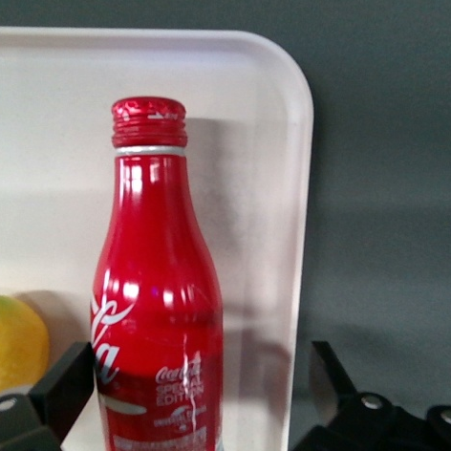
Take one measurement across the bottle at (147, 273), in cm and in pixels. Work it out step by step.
Actual size ≈ 4.5 cm
Edge pixels: (96, 273), (215, 273)
Size in the image = 215 - 96 = 119 px
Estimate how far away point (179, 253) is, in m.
0.130
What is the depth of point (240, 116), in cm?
16.9
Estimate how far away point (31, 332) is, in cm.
16.2
